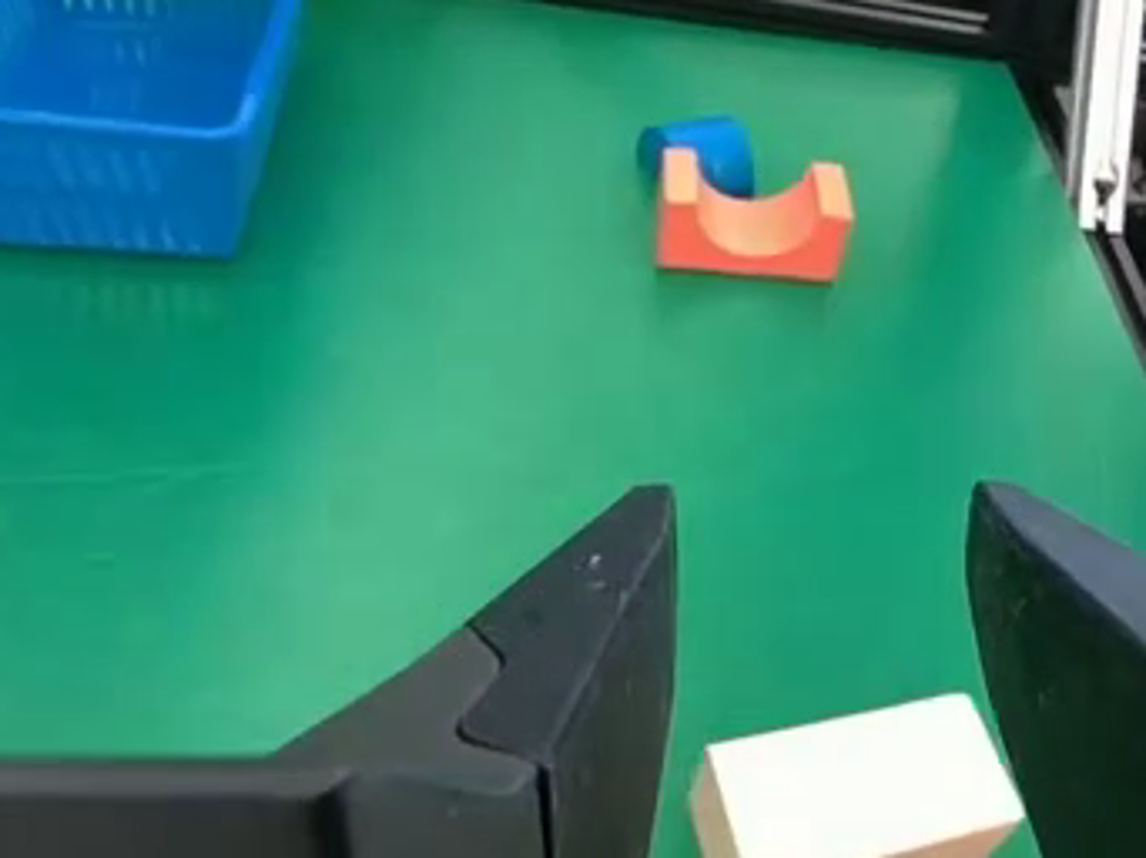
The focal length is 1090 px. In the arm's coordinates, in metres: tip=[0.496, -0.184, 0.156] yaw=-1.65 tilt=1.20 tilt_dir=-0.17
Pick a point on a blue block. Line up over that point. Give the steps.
Blue block: pixel (705, 139)
Spot straight below the gripper: below the image
Offset right in the image ≈ 0.010 m
Offset up in the image ≈ 0.259 m
Image right, in the arm's axes = (cos(yaw), sin(yaw)) = (cos(-1.65), sin(-1.65)) = (-0.079, -0.997)
Image up, in the arm's axes = (-sin(yaw), cos(yaw)) = (0.997, -0.079)
Move = offset right × image right + offset up × image up = 0.010 × (-0.079, -0.997) + 0.259 × (0.997, -0.079) = (0.257, -0.030) m
New position = tip + move = (0.496, -0.184) + (0.257, -0.030) = (0.753, -0.214) m
Length of the move = √(0.257² + (-0.030)²) = 0.259 m
Lined up to begin with (within 0.02 m)? 0.259 ≥ 0.02, so no
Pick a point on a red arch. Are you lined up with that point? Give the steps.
Red arch: pixel (755, 232)
Spot straight below the gripper: below the image
Offset right in the image ≈ 0.029 m
Offset up in the image ≈ 0.227 m
Image right, in the arm's axes = (cos(yaw), sin(yaw)) = (cos(-1.65), sin(-1.65)) = (-0.079, -0.997)
Image up, in the arm's axes = (-sin(yaw), cos(yaw)) = (0.997, -0.079)
Move = offset right × image right + offset up × image up = 0.029 × (-0.079, -0.997) + 0.227 × (0.997, -0.079) = (0.224, -0.047) m
New position = tip + move = (0.496, -0.184) + (0.224, -0.047) = (0.720, -0.231) m
Length of the move = √(0.224² + (-0.047)²) = 0.229 m
Lined up (within 0.02 m)? 0.229 ≥ 0.02, so no
